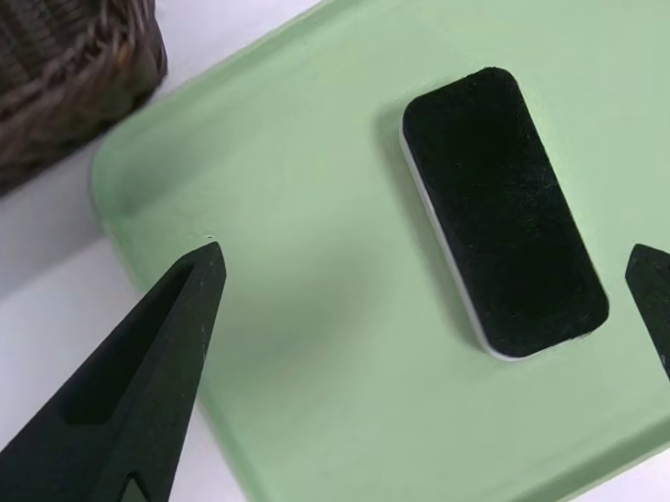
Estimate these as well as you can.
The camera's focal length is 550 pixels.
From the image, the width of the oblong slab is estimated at 5.7 cm.
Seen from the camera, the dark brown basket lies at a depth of 18.6 cm.
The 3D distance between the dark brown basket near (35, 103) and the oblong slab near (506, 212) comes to 18.4 cm.
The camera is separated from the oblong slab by 23.8 cm.
